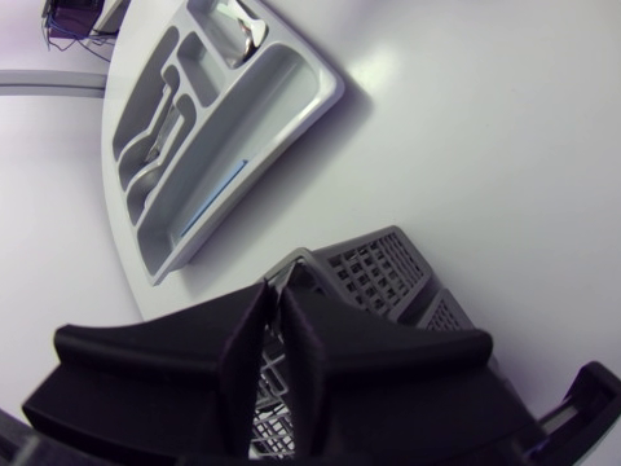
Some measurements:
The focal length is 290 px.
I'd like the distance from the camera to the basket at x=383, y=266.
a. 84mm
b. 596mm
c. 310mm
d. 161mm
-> d
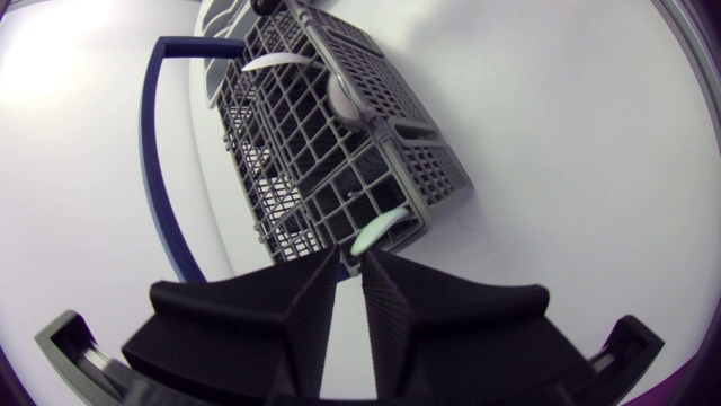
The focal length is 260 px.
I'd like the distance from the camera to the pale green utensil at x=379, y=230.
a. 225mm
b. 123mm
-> b
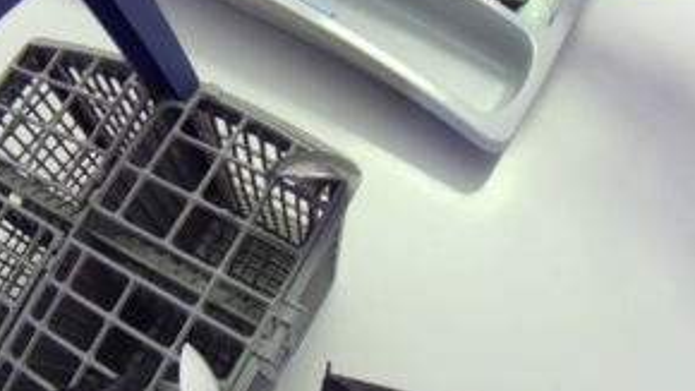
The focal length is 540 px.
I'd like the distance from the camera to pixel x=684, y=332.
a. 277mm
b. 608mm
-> a
